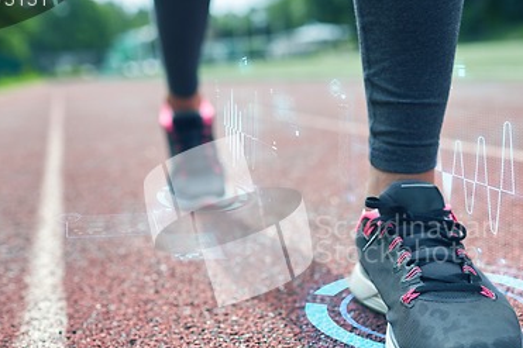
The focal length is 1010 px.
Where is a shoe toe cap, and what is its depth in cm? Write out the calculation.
Position in the image: (461, 337)
Edges: (396, 338), (522, 336)
Span in pixels = √((522 − 396)² + (338 − 336)²) = 126 px
Actual span ≈ 9.7 cm
Depth = focal length × actual span ÷ span in pixels = 1010 × 9.7 ÷ 126 = 77.8 cm
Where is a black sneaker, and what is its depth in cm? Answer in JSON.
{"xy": [434, 296], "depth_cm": 81.5}
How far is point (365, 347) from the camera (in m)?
0.86
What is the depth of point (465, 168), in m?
1.00
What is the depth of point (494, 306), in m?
0.81
